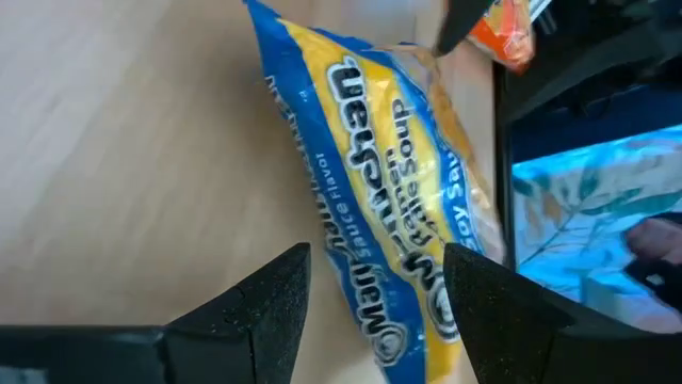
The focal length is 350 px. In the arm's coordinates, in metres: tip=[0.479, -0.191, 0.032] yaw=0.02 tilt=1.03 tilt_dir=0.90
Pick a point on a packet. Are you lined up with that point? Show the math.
Packet: pixel (399, 188)
Where the gripper would land if it went straight down: (349, 260)
Error right in the picture ≈ 0.005 m
Error up in the picture ≈ 0.023 m
Picture right, in the arm's axes = (cos(yaw), sin(yaw)) = (cos(0.02), sin(0.02)) = (1.000, 0.020)
Picture up, in the arm's axes = (-sin(yaw), cos(yaw)) = (-0.020, 1.000)
Move = error right · picture right + error up · picture up = 0.005 · (1.000, 0.020) + 0.023 · (-0.020, 1.000) = (0.005, 0.023) m
Goal = tip + move = (0.479, -0.191) + (0.005, 0.023) = (0.484, -0.168) m
Length of the move = √(0.005² + 0.023²) = 0.024 m
Lined up (within 0.02 m)? 0.024 ≥ 0.02, so no
